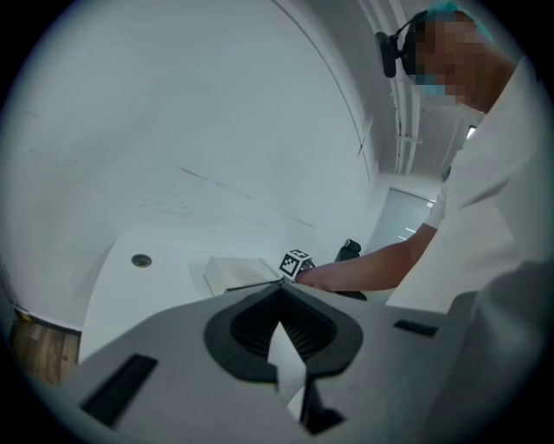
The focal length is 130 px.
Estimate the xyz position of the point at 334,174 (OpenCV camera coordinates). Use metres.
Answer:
(0.447, -0.363, 0.957)

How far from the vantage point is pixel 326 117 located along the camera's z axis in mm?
680

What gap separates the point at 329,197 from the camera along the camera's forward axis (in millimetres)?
1021

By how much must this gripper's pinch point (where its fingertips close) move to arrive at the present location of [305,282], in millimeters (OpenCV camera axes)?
(65, 114, 220)

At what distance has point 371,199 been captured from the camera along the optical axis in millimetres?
1949

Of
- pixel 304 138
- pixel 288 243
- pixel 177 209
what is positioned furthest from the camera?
pixel 288 243

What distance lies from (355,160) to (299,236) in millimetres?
959

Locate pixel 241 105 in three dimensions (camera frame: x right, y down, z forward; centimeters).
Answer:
(-13.6, -43.4, 38.8)

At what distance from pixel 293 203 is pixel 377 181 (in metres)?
2.095

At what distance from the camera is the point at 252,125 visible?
448 millimetres

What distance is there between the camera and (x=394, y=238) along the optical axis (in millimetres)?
1658

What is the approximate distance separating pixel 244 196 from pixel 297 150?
1.234ft

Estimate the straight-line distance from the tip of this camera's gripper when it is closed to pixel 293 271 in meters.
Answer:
0.248

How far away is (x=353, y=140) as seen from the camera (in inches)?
38.63

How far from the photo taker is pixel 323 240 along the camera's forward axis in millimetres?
1229

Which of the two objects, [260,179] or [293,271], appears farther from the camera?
[260,179]

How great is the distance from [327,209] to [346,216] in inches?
20.49

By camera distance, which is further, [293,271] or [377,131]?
[377,131]

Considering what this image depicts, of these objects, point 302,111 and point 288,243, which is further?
point 288,243

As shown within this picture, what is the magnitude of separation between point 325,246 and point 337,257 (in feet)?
1.981

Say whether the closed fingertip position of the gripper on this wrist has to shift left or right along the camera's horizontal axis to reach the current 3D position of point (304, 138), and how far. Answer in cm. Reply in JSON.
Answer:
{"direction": "right", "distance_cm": 13.5}

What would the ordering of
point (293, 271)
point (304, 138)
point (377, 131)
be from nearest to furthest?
point (293, 271) → point (304, 138) → point (377, 131)

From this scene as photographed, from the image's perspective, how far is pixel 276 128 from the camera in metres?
0.519

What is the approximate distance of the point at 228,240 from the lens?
0.573 metres

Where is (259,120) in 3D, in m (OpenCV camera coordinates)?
(-0.077, -0.412, 0.456)

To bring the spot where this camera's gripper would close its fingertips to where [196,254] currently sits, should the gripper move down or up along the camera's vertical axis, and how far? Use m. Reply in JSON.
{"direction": "down", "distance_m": 0.079}

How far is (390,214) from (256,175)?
2289 mm
